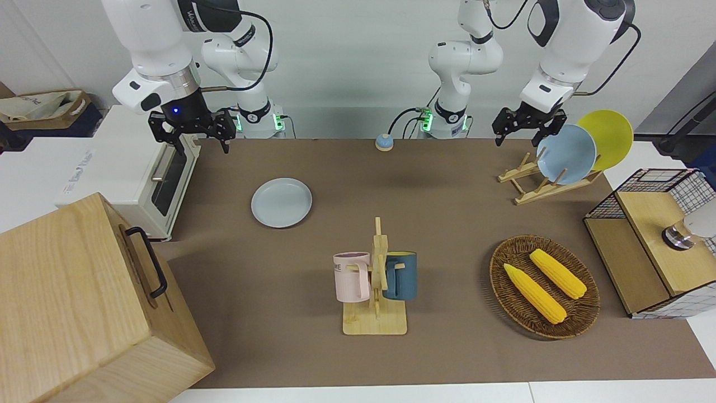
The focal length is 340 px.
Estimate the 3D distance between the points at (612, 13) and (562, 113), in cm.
24.4
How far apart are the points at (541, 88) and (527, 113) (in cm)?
8.4
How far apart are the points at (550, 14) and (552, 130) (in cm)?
26.9
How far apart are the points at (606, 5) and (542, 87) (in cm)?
14.9
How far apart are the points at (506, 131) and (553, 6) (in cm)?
25.7
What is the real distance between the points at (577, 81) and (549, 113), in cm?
8.4
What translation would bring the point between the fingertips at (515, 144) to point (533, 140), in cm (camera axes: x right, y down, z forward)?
4.4, -0.8, -0.4
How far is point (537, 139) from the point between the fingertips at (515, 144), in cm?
4.9
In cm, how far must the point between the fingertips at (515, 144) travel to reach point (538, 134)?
5.4
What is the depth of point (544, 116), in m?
0.719
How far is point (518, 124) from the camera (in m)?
0.772
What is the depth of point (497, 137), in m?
0.817
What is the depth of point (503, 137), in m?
0.808
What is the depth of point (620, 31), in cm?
64.3
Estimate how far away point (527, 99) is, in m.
0.661
